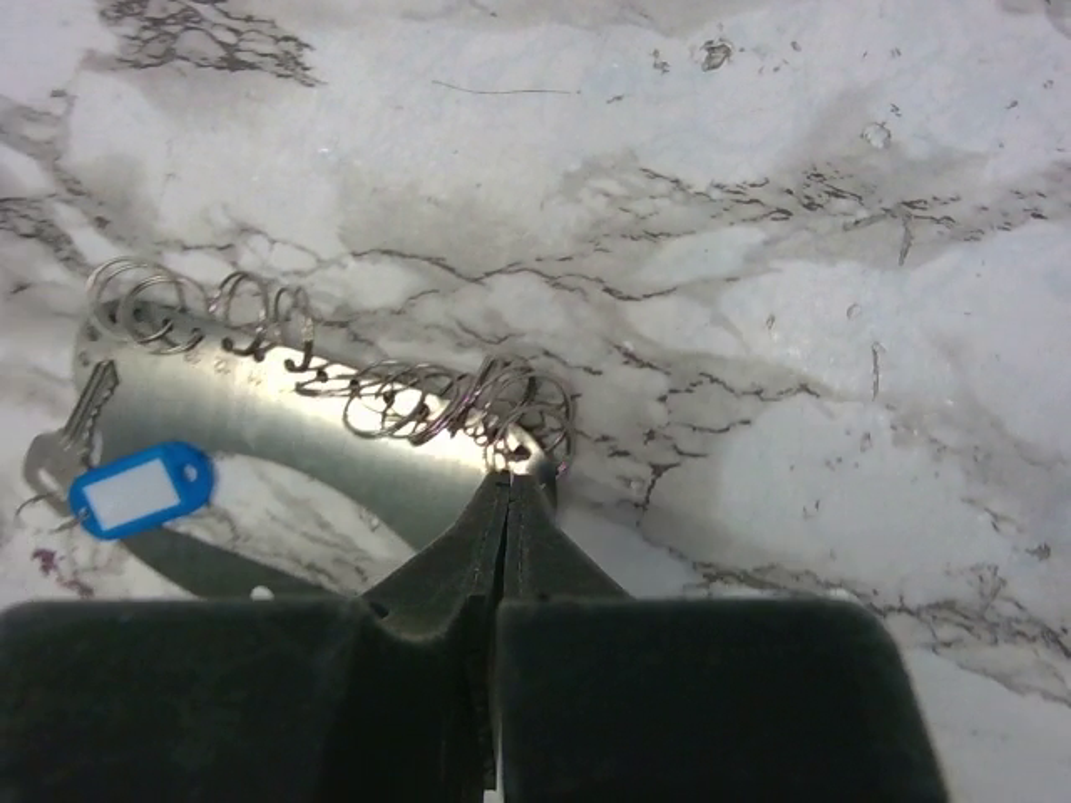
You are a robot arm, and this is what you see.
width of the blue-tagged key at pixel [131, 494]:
2.2 cm.
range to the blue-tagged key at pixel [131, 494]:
19.2 cm.
